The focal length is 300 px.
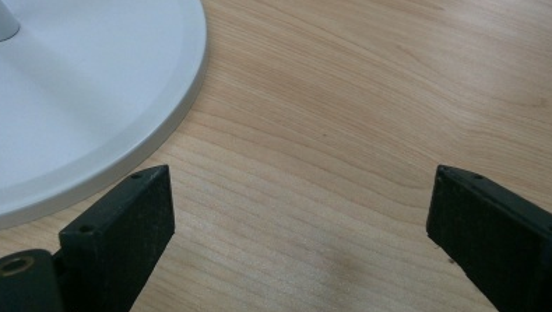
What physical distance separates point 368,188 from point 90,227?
0.117 metres

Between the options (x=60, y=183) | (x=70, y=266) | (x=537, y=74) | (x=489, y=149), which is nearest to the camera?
(x=70, y=266)

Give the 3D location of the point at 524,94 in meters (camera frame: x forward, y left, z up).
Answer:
(0.187, -0.153, 0.038)

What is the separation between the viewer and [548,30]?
0.221 m

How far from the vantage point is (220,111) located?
0.513 ft

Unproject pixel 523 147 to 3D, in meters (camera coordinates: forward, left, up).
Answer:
(0.166, -0.136, 0.005)

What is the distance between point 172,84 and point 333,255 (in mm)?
110

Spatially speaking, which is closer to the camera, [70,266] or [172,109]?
[70,266]

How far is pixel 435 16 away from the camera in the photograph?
0.216 meters

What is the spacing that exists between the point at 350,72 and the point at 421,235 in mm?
98

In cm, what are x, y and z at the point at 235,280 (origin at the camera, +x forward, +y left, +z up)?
(11.9, 1.6, -4.9)

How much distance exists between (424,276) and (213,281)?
88 mm

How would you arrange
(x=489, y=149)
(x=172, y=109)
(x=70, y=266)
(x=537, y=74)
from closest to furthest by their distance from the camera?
(x=70, y=266), (x=172, y=109), (x=489, y=149), (x=537, y=74)

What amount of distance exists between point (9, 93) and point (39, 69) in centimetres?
1.7

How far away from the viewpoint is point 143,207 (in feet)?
0.246

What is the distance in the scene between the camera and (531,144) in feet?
0.550

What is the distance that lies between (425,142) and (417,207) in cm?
3.9

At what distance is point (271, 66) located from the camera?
176mm

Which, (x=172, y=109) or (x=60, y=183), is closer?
(x=60, y=183)

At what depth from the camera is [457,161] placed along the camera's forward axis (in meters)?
0.157

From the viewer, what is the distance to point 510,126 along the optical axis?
0.173 m

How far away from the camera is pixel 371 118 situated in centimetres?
16.5

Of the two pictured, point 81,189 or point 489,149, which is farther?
point 489,149
